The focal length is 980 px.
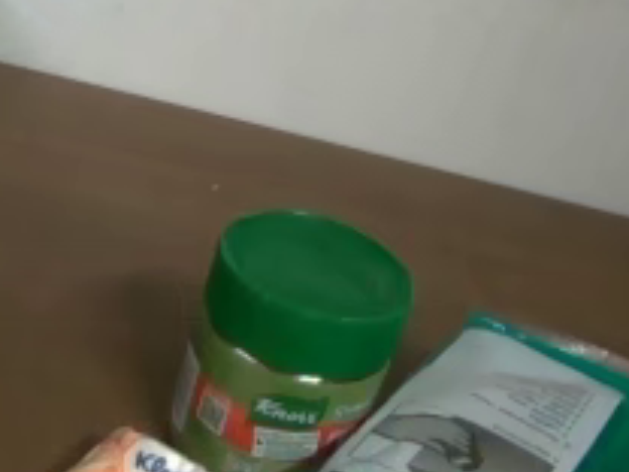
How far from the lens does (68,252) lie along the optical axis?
44.7cm

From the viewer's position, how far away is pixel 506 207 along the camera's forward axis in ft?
2.069

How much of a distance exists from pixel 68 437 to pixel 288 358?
0.306 feet

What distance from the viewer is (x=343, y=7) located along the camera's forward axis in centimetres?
60.0

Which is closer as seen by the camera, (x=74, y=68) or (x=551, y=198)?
(x=74, y=68)

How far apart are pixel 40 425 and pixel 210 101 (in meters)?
0.322

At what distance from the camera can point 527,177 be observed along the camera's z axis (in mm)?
656

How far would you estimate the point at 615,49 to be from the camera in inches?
24.27

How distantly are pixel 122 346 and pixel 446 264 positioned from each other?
208 mm

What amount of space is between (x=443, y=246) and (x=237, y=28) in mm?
181

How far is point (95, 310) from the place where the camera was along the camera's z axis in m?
0.417

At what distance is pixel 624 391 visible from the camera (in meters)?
0.373

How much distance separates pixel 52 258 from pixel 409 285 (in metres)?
0.182

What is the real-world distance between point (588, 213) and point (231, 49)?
9.62 inches

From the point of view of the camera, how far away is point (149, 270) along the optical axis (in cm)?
45.5

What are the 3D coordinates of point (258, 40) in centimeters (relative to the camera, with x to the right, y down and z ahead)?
(-3.6, -12.1, 60.9)

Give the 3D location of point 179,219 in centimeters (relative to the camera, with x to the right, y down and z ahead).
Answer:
(-7.0, -0.9, 50.2)

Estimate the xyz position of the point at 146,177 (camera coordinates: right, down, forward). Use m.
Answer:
(-0.093, -0.033, 0.534)

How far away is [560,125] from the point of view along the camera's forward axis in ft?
2.100
